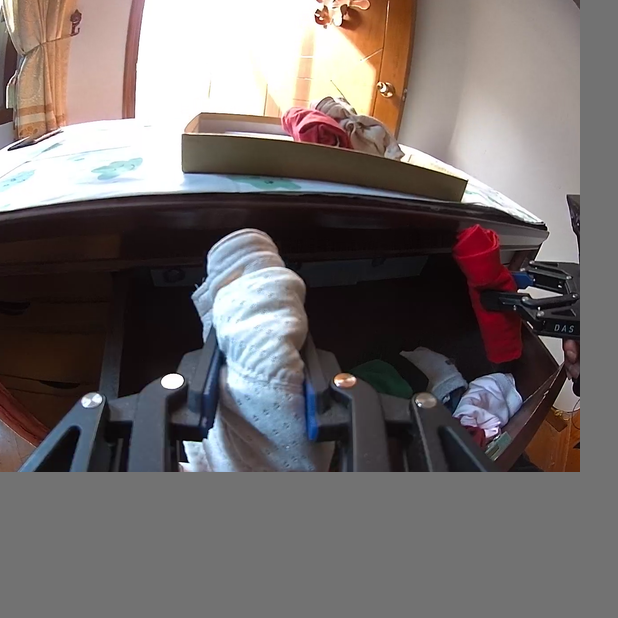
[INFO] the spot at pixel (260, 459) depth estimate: 6.7cm.
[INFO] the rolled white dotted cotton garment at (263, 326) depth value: 8.5cm.
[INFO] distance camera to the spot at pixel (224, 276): 10.6cm.
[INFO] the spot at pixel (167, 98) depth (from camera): 112.0cm.
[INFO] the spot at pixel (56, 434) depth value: 3.6cm.
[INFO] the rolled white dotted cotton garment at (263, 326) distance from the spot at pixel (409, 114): 119.1cm.
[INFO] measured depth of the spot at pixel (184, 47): 104.4cm.
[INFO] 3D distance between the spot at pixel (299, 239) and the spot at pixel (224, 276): 9.3cm.
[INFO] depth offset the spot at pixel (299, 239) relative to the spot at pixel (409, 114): -81.0cm.
